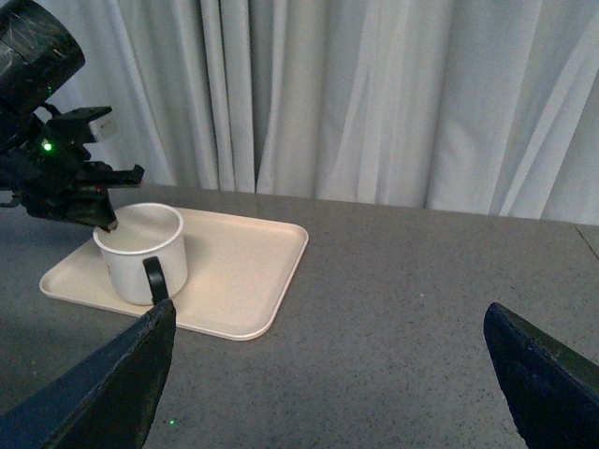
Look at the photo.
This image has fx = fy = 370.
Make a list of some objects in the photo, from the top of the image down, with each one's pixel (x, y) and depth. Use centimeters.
1. white curtain: [489, 107], 49.7 cm
2. beige tray: [241, 269], 49.8 cm

